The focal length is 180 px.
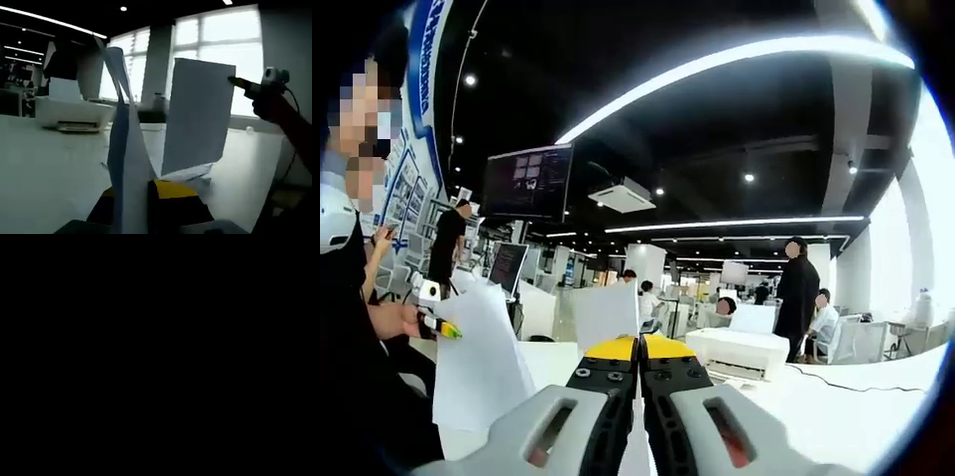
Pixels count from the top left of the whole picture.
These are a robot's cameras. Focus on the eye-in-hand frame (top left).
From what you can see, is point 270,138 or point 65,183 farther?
point 270,138

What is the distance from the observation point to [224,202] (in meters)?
0.332

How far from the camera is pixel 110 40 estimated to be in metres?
4.721

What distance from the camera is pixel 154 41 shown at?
3.608m

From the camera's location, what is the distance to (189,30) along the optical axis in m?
3.082

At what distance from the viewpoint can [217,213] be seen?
29.0cm

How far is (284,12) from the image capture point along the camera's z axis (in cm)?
187.9

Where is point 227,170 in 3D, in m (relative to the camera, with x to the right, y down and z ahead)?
(0.238, 0.183, 0.540)

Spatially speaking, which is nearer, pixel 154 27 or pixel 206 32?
pixel 206 32

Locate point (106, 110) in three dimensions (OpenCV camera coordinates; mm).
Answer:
(-278, -36, 989)

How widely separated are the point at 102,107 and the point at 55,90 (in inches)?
14.11

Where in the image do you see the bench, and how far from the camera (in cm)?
(3, 173), 26.4 cm

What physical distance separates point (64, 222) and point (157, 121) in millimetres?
2643

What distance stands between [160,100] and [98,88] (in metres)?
2.858

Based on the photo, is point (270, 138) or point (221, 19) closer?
point (270, 138)

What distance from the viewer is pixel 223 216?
0.910ft

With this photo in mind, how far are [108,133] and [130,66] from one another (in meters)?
3.386

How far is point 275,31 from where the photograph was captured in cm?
202.2
